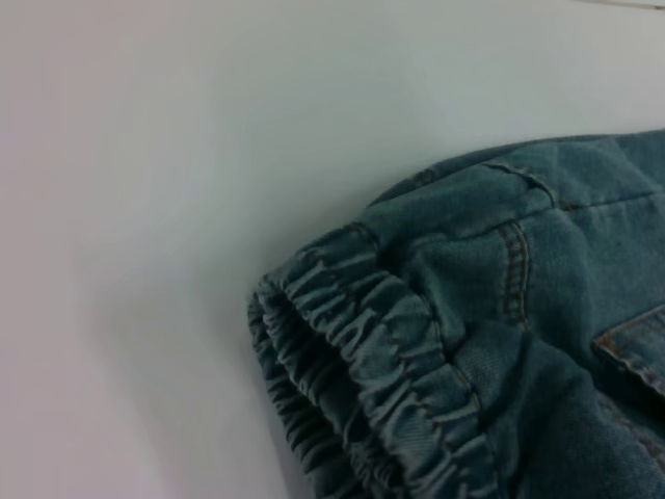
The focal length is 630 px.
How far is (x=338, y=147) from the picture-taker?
0.279 m

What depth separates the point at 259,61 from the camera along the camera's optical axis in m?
0.288

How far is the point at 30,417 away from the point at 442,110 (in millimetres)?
229

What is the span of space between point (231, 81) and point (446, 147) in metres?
0.106

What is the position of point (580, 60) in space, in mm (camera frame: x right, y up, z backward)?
(154, 116, -386)

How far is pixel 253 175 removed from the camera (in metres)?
0.255

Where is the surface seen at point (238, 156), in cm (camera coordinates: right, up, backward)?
(-3.5, 3.9, -25.7)

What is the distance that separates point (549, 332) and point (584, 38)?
0.771 ft

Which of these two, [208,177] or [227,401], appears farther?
[208,177]

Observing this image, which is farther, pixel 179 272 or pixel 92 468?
pixel 179 272

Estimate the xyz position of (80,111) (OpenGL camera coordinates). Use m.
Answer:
(-0.092, 0.053, -0.241)

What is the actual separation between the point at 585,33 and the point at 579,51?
2.2 centimetres

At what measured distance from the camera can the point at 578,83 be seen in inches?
14.66

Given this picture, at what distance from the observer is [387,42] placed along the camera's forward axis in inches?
12.92

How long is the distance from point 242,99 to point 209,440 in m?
0.146

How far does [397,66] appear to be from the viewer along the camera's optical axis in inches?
12.66

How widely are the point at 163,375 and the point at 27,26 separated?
15.3cm

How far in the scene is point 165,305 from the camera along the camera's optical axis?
215 mm

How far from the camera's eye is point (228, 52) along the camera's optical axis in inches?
11.19

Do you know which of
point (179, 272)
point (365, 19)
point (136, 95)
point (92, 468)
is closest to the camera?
point (92, 468)

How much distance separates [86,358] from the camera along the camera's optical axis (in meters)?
0.197

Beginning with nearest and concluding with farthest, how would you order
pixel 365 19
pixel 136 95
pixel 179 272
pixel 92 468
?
pixel 92 468, pixel 179 272, pixel 136 95, pixel 365 19

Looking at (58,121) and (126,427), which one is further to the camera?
(58,121)
